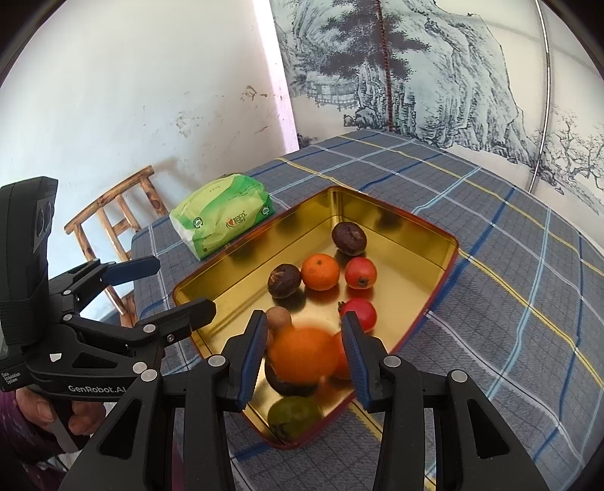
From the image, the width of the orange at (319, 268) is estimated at 0.036 m.
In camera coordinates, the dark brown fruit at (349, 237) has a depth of 0.243 m.
